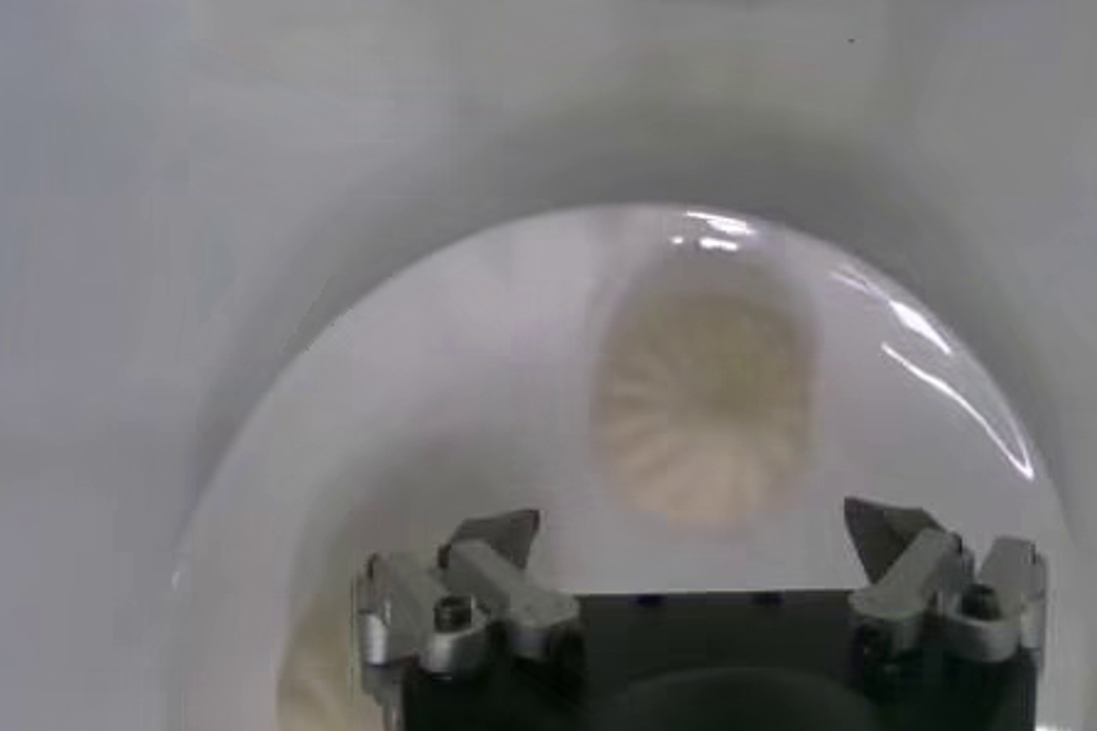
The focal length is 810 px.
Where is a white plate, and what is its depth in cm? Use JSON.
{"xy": [413, 428], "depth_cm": 28.6}
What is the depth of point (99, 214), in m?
0.28
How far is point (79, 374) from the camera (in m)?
0.28
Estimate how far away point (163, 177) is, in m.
0.29
